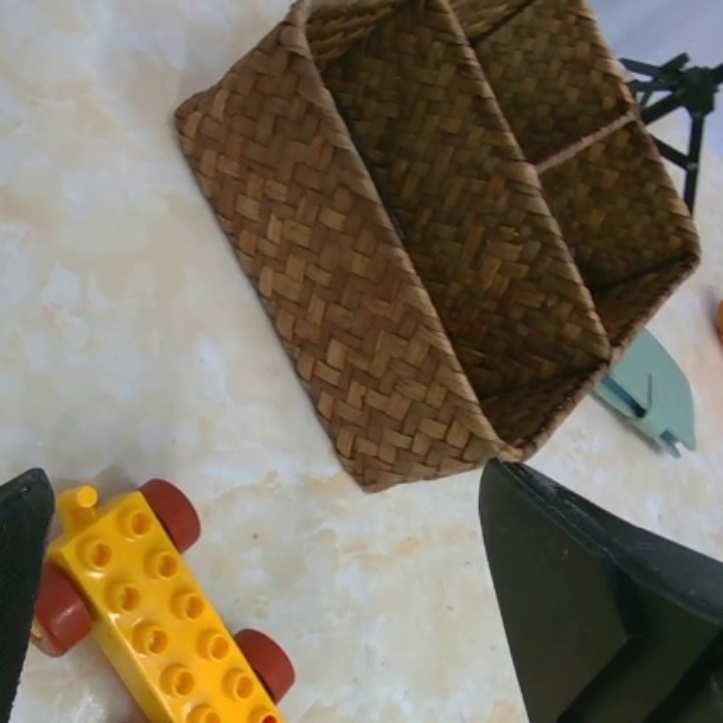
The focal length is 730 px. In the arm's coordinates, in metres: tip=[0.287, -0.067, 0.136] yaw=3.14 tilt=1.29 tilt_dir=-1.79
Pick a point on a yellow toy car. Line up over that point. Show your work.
Yellow toy car: pixel (208, 680)
Where the gripper would land: (91, 535)
Gap right in the image ≈ 0.044 m
Gap up in the image ≈ -0.042 m
Image right, in the arm's axes = (cos(yaw), sin(yaw)) = (cos(3.14), sin(3.14)) = (-1.000, 0.002)
Image up, in the arm's axes = (-sin(yaw), cos(yaw)) = (-0.002, -1.000)
Move = gap right × image right + gap up × image up = 0.044 × (-1.000, 0.002) + (-0.042) × (-0.002, -1.000) = (-0.044, 0.042) m
New position = tip + move = (0.287, -0.067) + (-0.044, 0.042) = (0.243, -0.025) m
Distance to move = √((-0.044)² + 0.042²) = 0.061 m
Already lined up (within 0.02 m)? 0.061 ≥ 0.02, so no
